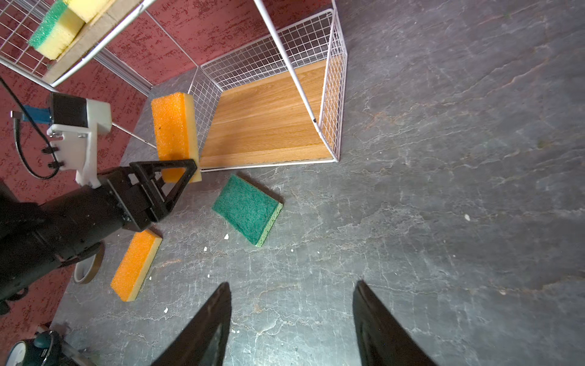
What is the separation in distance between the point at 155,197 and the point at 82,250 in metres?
0.079

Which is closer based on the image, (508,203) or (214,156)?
(508,203)

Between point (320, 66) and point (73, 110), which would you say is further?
point (320, 66)

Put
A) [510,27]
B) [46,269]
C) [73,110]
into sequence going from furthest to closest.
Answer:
[510,27]
[73,110]
[46,269]

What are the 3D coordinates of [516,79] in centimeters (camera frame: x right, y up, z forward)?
(26.3, 10.6, 23.7)

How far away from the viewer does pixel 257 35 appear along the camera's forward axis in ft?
1.824

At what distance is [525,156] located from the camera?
0.210m

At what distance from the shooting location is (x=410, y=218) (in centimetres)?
23.7

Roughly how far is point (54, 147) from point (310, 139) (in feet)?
0.963

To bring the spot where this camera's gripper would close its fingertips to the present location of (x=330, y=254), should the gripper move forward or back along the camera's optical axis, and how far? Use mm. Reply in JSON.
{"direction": "forward", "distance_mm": 169}

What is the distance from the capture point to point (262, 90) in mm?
425

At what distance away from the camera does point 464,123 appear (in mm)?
246

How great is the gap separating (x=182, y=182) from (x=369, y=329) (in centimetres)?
26.2

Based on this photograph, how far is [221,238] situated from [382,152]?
28.3 cm

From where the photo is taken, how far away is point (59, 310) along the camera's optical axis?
0.509 m

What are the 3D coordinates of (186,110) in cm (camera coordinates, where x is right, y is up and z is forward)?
(-14.2, 8.7, 28.5)

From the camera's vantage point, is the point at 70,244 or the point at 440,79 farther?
the point at 440,79

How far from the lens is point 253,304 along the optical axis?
285 mm

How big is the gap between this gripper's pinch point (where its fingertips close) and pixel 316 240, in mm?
189

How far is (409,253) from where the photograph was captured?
22.6cm

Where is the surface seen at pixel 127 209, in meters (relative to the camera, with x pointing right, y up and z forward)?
(-0.170, -0.031, 0.216)

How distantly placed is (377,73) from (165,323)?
517 mm

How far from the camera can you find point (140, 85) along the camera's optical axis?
75.7cm

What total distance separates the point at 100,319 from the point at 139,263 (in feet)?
0.508

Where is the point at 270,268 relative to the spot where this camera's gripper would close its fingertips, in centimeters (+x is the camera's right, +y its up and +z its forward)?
(-2.6, -7.0, 19.9)

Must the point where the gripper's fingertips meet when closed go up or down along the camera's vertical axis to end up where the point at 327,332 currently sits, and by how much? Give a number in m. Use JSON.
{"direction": "down", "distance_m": 0.115}

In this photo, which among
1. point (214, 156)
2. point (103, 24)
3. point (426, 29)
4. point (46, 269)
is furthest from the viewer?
point (214, 156)
